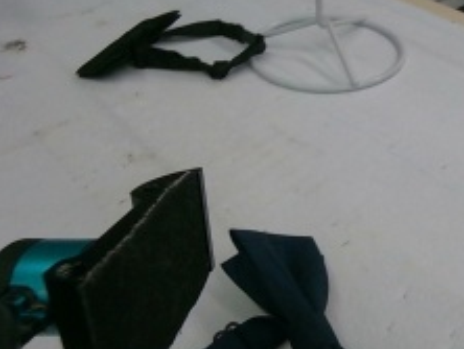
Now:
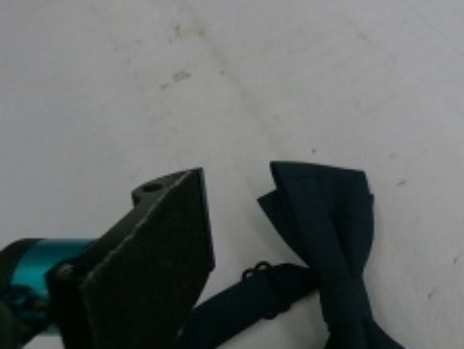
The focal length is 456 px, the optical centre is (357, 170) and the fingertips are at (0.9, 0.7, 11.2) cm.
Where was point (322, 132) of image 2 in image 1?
[270, 215]
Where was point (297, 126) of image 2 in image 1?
[247, 214]
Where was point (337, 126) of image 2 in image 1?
[282, 208]
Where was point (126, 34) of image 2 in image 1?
[83, 167]
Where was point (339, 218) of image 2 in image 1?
[296, 271]
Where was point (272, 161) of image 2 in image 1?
[232, 230]
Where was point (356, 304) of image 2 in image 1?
[322, 332]
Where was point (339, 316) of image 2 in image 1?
[309, 346]
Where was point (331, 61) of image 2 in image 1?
[269, 161]
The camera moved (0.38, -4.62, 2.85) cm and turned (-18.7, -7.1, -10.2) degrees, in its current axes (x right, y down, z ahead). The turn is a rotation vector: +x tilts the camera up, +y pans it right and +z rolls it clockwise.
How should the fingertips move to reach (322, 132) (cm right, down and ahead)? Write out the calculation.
In image 1: (270, 215)
Lens distortion: small
With the camera's turn undone = (270, 215) rotated by (18.7, 7.1, 10.2) degrees = (333, 54)
Shift in y = 54 - 132 = -78 px
Pixels from centre = 54 - 170 = -116 px
Depth = (focal length * move down - pixels from centre * move ahead) / shift = (456 * (-4.62) - (-116) * 2.85) / (-78) = (-2106.72 - (-330.6)) / (-78) = -1776.12 / (-78) = 22.8 cm
Right of the camera = (x - centre x) * depth / focal length = (322 - 357) * 22.8 / 456 = -1.8 cm
Down from the camera = (y - centre y) * depth / focal length = (132 - 170) * 22.8 / 456 = -1.9 cm
From the fingertips = (right, down, depth) - fingertips = (-1.8, -1.9, 22.8) - (0.9, 0.7, 11.2) = (-2.7, -2.6, 11.6) cm
Would closing now pinch that exact spot? no
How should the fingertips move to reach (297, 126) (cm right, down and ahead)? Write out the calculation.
In image 1: (247, 214)
Lens distortion: small
With the camera's turn undone = (247, 214) rotated by (18.7, 7.1, 10.2) degrees = (311, 49)
Shift in y = 49 - 126 = -77 px
Pixels from centre = 49 - 170 = -121 px
Depth = (focal length * move down - pixels from centre * move ahead) / shift = (456 * (-4.62) - (-121) * 2.85) / (-77) = (-2106.72 - (-344.85)) / (-77) = -1761.87 / (-77) = 22.9 cm
Right of the camera = (x - centre x) * depth / focal length = (297 - 357) * 22.9 / 456 = -3.0 cm
Down from the camera = (y - centre y) * depth / focal length = (126 - 170) * 22.9 / 456 = -2.2 cm
From the fingertips = (right, down, depth) - fingertips = (-3.0, -2.2, 22.9) - (0.9, 0.7, 11.2) = (-3.9, -2.9, 11.7) cm
Would closing now pinch that exact spot? no
